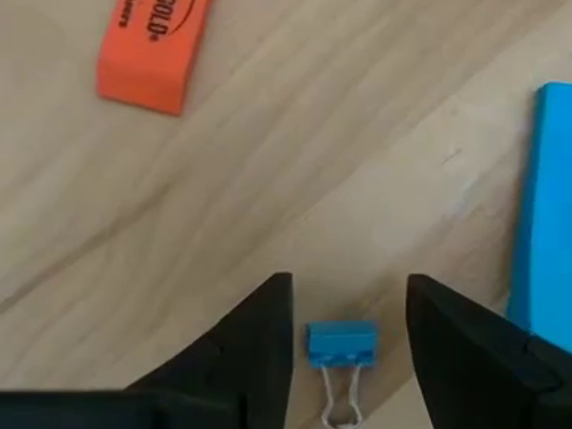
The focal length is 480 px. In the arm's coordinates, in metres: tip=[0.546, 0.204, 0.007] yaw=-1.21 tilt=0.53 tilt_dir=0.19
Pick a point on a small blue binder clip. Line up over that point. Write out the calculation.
Small blue binder clip: at (340, 340)
Where the gripper would land: (347, 291)
Error right in the image ≈ -0.003 m
Error up in the image ≈ -0.011 m
Image right, in the arm's axes = (cos(yaw), sin(yaw)) = (cos(-1.21), sin(-1.21)) = (0.353, -0.936)
Image up, in the arm's axes = (-sin(yaw), cos(yaw)) = (0.936, 0.353)
Move = error right × image right + error up × image up = -0.003 × (0.353, -0.936) + (-0.011) × (0.936, 0.353) = (-0.011, -0.001) m
Goal = tip + move = (0.546, 0.204) + (-0.011, -0.001) = (0.535, 0.203) m
Length of the move = √((-0.011)² + (-0.001)²) = 0.011 m
Lined up before the move (within 0.02 m)? 0.011 < 0.02, so yes
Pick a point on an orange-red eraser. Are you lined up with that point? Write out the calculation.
Orange-red eraser: at (164, 15)
Where the gripper would land: (347, 291)
Error right in the image ≈ -0.043 m
Error up in the image ≈ 0.060 m
Image right, in the arm's axes = (cos(yaw), sin(yaw)) = (cos(-1.21), sin(-1.21)) = (0.353, -0.936)
Image up, in the arm's axes = (-sin(yaw), cos(yaw)) = (0.936, 0.353)
Move = error right × image right + error up × image up = -0.043 × (0.353, -0.936) + 0.060 × (0.936, 0.353) = (0.041, 0.061) m
Goal = tip + move = (0.546, 0.204) + (0.041, 0.061) = (0.587, 0.265) m
Length of the move = √(0.041² + 0.061²) = 0.073 m
Lined up (within 0.02 m)? 0.073 ≥ 0.02, so no
